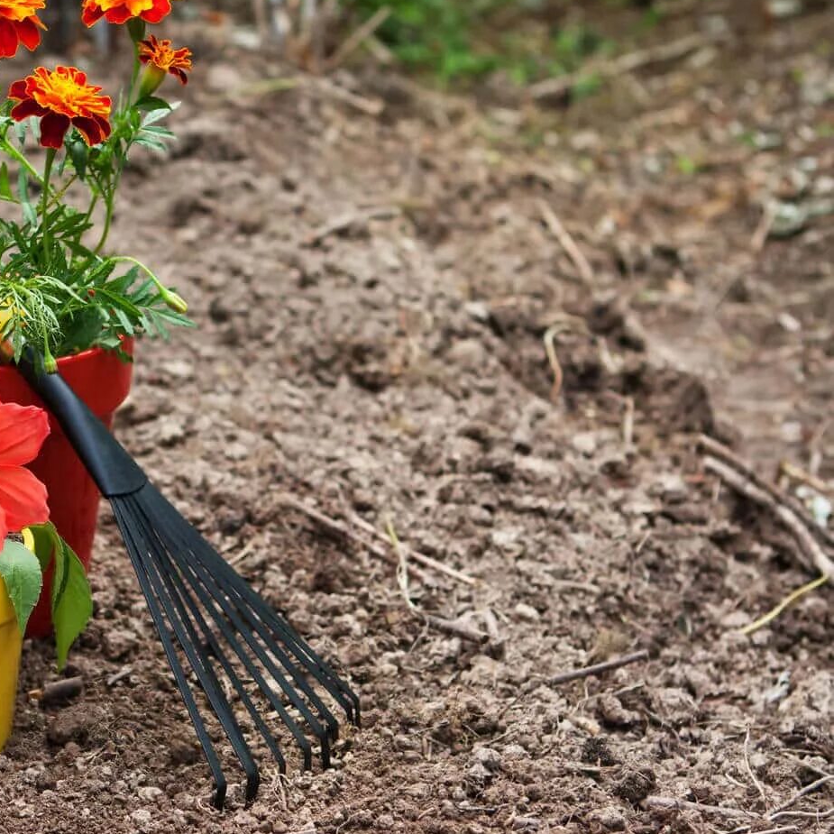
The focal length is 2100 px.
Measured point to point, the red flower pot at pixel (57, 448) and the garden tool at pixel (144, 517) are 6.6 centimetres apart.
